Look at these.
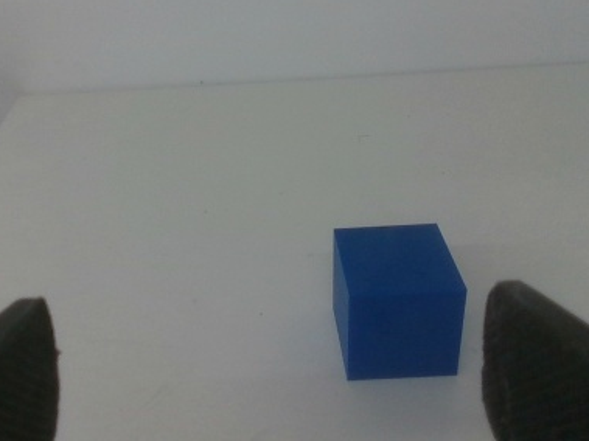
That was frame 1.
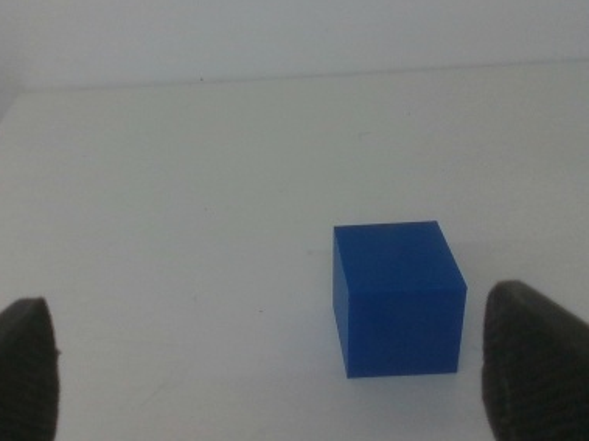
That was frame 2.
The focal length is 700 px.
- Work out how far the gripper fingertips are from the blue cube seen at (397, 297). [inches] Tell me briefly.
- The blue cube seen at (397, 297) is 7.3 inches away.
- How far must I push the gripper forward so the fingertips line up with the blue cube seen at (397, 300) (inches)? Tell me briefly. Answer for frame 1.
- 6.0 inches more.
